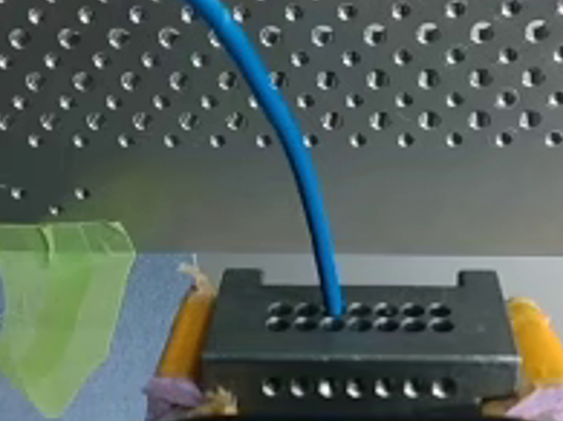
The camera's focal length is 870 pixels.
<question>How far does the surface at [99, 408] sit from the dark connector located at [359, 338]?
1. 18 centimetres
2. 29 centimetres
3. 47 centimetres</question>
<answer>3</answer>
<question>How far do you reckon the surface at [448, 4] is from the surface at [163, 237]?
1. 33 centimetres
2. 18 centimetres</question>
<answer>2</answer>
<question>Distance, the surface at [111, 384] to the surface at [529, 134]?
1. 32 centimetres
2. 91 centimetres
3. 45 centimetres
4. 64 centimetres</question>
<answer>1</answer>
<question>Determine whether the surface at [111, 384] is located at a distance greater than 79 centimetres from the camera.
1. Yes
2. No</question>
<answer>2</answer>
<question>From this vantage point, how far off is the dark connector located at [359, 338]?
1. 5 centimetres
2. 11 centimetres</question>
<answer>2</answer>
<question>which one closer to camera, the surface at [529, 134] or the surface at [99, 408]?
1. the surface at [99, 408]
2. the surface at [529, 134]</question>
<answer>2</answer>
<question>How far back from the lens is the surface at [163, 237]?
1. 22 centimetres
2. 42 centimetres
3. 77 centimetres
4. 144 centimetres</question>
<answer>2</answer>
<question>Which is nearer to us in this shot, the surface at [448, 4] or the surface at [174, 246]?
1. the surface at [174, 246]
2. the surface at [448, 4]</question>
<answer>2</answer>
